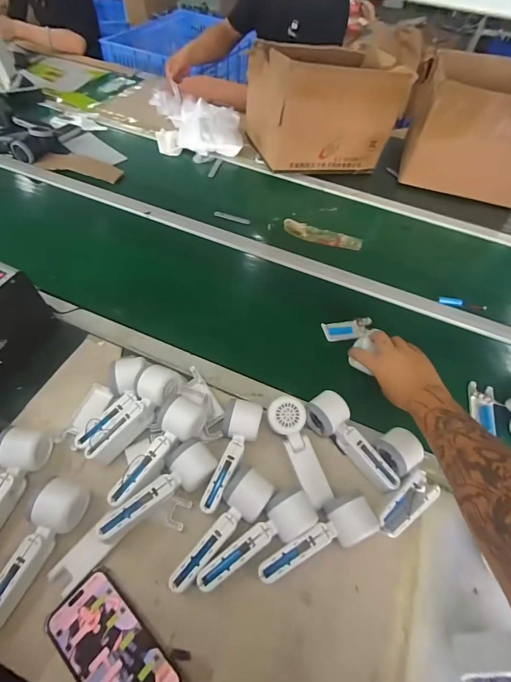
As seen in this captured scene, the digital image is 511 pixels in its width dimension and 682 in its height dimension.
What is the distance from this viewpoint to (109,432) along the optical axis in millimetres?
489

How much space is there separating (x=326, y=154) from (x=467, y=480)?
89.1 cm

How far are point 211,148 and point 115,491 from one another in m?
0.956

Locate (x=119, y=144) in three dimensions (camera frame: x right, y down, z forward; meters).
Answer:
(-0.420, -0.605, 1.037)

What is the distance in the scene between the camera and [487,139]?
83.7 centimetres

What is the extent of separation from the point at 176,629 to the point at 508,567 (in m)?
0.363

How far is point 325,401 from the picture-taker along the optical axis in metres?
0.542

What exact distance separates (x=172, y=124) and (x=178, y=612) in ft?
4.255

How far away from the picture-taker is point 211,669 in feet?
1.256

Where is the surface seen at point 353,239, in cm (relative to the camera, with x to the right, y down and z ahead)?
(24.3, -25.1, 82.9)

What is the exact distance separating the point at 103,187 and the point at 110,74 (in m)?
0.818

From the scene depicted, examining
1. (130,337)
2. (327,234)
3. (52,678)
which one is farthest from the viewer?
(327,234)

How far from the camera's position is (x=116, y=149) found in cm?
101.8

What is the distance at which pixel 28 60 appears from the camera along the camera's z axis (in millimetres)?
1327

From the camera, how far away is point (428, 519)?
47.4cm

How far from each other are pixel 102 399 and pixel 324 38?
4.683 feet

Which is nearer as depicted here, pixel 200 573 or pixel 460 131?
pixel 200 573

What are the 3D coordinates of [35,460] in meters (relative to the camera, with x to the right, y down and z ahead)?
(-0.305, 0.165, 0.466)

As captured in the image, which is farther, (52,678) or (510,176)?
(510,176)

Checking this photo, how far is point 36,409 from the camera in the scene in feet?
1.790

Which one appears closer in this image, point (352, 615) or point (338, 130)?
point (352, 615)

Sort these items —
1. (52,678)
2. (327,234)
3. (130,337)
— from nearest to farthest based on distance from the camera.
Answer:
(52,678), (130,337), (327,234)

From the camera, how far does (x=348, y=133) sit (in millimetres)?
911
